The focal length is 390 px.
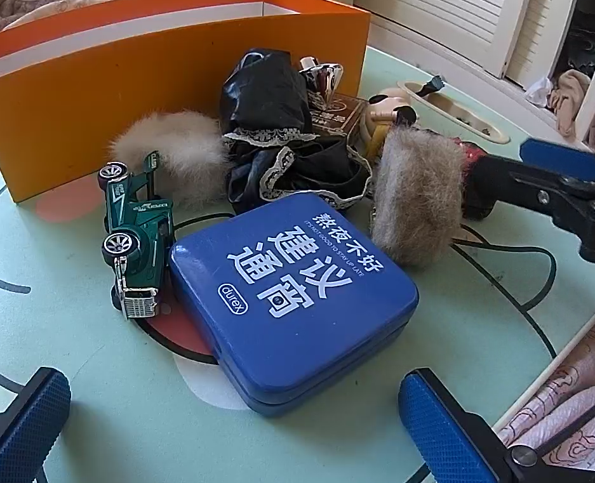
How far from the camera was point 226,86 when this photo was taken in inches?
6.32

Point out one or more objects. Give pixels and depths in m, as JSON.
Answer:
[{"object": "blue tin", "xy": [291, 301], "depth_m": 0.113}, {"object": "green toy truck", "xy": [136, 250], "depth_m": 0.110}, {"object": "brown fur ball", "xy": [418, 193], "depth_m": 0.133}, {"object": "white fur ball", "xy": [171, 155], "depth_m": 0.152}, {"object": "open orange box", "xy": [171, 79], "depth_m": 0.174}]

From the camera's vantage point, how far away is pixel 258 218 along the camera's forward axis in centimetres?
13.6

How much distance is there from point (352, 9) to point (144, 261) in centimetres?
22.7

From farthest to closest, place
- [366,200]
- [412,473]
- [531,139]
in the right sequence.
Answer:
[531,139]
[366,200]
[412,473]

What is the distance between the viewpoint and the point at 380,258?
5.13 inches

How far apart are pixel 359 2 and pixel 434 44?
0.304 m

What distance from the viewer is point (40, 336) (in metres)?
0.113

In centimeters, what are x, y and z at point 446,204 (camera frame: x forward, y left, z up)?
(13.5, -5.5, 1.4)

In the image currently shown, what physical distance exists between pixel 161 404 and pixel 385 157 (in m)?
0.114

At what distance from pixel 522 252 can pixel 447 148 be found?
8.1 cm

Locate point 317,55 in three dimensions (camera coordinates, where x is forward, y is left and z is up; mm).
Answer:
(226, -16, 116)

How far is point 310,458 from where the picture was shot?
100 mm

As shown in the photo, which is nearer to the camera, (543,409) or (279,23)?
(543,409)

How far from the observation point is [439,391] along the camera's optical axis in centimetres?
9.7

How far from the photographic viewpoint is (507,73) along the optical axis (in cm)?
82.1

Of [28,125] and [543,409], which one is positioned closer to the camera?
[543,409]

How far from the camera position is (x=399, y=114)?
190 mm
